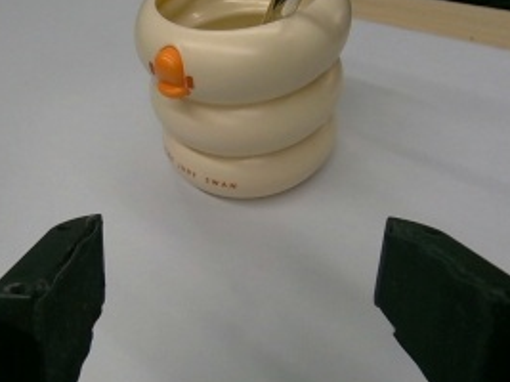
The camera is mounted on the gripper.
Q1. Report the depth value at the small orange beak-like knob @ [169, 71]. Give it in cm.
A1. 17.5 centimetres.

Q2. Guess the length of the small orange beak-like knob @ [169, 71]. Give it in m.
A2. 0.021 metres.

